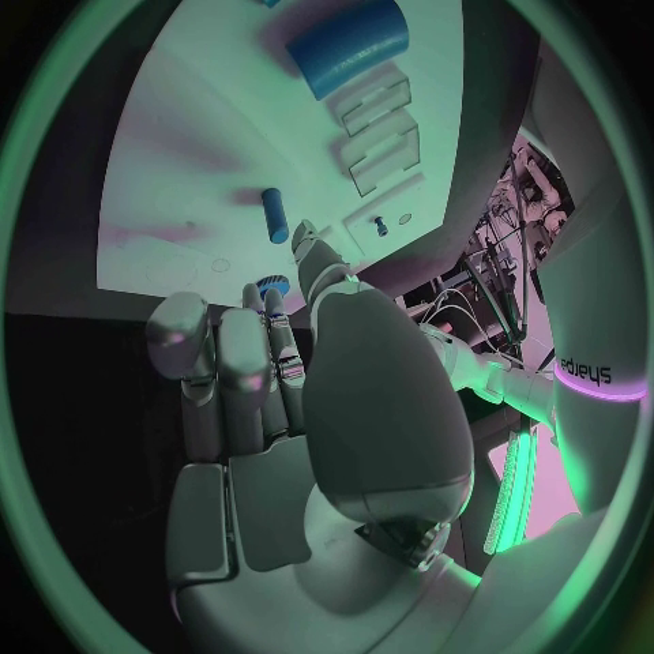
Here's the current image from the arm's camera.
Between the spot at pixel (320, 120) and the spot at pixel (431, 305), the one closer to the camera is the spot at pixel (320, 120).
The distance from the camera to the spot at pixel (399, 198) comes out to 7.7 inches.
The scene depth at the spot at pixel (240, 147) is 4.0 inches.
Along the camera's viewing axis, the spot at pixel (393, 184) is 7.1 inches out.
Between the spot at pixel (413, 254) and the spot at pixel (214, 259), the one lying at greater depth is the spot at pixel (413, 254).
